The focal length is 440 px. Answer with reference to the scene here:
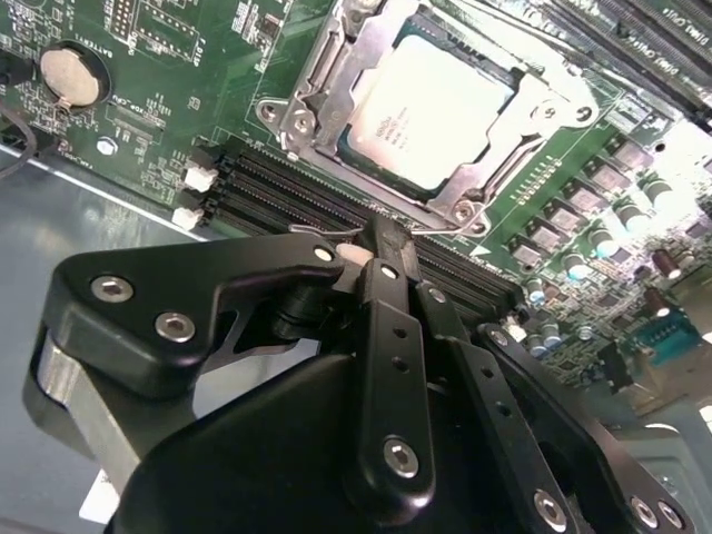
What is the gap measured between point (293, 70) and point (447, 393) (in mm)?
118

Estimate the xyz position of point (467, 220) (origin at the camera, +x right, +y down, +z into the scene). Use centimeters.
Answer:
(4.5, -1.8, 17.6)

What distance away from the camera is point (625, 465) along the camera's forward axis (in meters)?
0.09

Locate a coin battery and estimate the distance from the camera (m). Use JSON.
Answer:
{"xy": [71, 72], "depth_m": 0.153}

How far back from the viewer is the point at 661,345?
20.6 centimetres

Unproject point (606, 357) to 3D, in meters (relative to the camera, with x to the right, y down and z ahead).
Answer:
(0.128, 0.047, 0.221)

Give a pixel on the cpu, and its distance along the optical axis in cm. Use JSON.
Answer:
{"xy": [434, 105], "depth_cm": 14.6}

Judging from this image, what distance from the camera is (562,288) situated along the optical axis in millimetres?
202

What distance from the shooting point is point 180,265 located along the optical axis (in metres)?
0.08

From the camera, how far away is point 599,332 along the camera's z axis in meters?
0.22

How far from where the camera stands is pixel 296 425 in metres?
0.07

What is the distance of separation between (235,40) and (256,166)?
4.5 cm

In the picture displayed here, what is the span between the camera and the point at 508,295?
20.0 cm

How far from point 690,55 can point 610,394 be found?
160 millimetres

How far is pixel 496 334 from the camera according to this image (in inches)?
4.68

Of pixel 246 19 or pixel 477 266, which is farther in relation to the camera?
pixel 477 266

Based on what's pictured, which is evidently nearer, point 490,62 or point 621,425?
point 490,62

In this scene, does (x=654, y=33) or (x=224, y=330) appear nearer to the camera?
(x=224, y=330)

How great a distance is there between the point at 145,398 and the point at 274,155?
0.12 m
